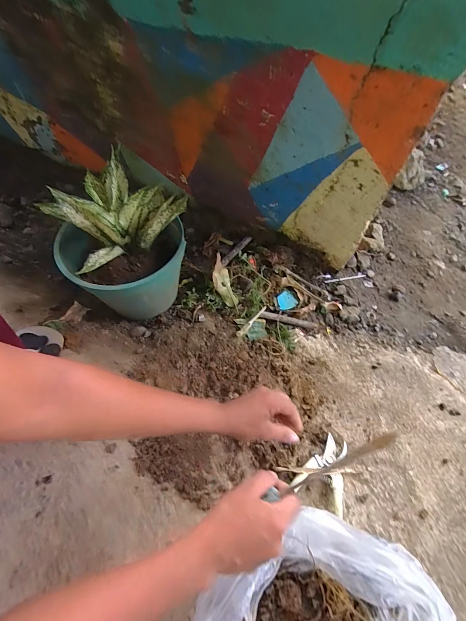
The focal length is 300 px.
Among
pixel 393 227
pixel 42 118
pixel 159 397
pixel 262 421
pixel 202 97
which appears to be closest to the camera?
pixel 159 397

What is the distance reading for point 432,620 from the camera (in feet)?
1.180

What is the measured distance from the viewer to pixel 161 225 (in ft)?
1.700

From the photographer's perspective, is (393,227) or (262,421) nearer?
(262,421)

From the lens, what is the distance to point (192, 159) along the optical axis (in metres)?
0.687

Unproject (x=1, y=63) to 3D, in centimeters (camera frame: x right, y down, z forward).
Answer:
(-50.5, -53.9, 65.7)

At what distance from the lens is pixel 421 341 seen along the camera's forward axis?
0.737 metres

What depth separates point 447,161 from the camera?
110.6 cm

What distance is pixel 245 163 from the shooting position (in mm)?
639

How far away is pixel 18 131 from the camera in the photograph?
810 mm

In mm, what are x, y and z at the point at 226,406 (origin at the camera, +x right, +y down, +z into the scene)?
(-9, 133, 416)

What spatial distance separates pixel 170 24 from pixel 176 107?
0.142 meters

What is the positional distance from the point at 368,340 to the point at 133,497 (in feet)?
1.906

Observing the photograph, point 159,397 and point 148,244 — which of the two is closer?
point 159,397

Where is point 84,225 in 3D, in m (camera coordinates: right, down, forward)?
(-0.249, -0.143, 0.505)

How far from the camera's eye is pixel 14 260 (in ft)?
2.410

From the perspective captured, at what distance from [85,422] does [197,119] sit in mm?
584

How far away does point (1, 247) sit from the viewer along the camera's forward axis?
0.760 metres

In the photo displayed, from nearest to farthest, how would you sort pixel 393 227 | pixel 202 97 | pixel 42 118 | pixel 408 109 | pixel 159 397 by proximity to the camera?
1. pixel 159 397
2. pixel 408 109
3. pixel 202 97
4. pixel 42 118
5. pixel 393 227

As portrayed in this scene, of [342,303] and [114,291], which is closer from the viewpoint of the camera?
[114,291]

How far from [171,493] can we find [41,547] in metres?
0.198

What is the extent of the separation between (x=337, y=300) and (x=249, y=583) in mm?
594

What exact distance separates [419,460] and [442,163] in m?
1.069
